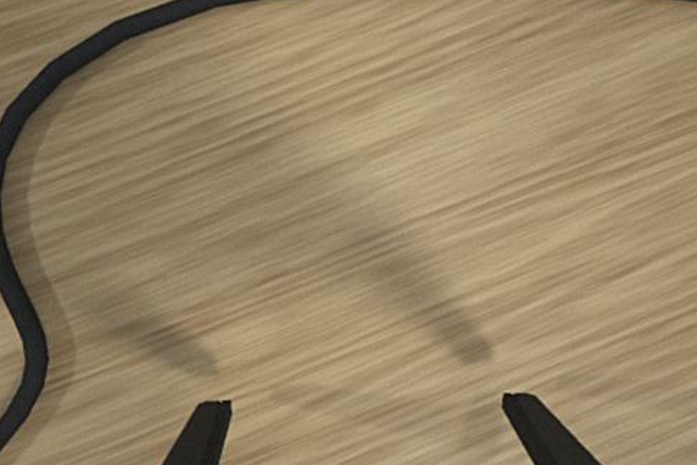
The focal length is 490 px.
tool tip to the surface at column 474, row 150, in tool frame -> 3.0 centimeters to the right, 5.5 centimeters up and 3.1 centimeters forward.
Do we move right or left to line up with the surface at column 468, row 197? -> Right.
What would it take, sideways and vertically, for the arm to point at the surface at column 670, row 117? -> 8.5 centimeters to the right and 6.4 centimeters up.
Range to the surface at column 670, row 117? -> Roughly 13.4 centimeters.
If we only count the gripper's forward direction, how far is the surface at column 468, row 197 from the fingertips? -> Roughly 2.7 centimeters.
